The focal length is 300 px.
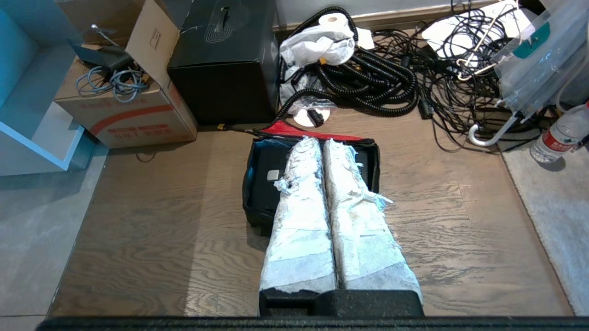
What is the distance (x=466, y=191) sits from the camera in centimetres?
76.3

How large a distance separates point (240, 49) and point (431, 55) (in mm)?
622

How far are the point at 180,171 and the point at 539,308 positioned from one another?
0.957 m

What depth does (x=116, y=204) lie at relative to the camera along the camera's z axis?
0.877m

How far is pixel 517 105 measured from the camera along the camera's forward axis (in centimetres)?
68.9

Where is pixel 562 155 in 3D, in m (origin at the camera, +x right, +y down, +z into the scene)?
(0.702, -0.033, 0.773)

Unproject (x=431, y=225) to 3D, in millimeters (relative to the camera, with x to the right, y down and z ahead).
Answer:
(335, 142, 731)

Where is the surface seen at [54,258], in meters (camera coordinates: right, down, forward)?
(-0.669, 0.250, 0.812)

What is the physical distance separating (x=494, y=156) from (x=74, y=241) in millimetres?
1193

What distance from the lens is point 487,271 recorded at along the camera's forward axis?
666 mm

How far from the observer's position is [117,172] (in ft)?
3.076

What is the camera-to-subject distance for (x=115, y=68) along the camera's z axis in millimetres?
782

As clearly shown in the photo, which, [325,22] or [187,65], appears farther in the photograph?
[325,22]

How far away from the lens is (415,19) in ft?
3.519

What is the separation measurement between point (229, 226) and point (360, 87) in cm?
57.7

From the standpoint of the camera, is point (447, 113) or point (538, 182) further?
point (447, 113)

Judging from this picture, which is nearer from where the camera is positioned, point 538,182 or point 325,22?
point 538,182

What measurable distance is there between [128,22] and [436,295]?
3.563 feet

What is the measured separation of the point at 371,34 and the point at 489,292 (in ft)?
2.973

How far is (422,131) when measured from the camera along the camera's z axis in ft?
2.855

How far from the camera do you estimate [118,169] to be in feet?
3.088
